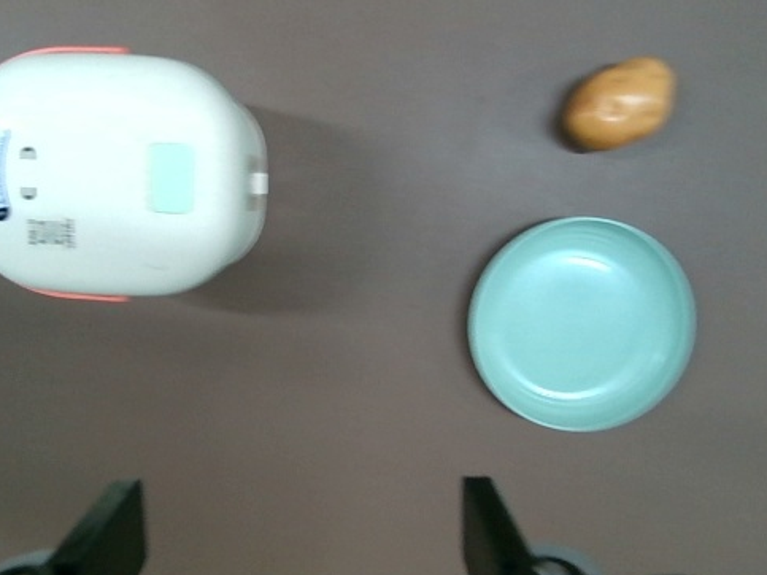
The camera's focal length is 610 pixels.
If the image centre were the origin and the x-axis pointed left, would the cooker's x value be negative or positive?
a) negative
b) positive
b
If the camera turned away from the cooker by mistake, from which edge of the view would the cooker leave, left or right?
a) right
b) left
b
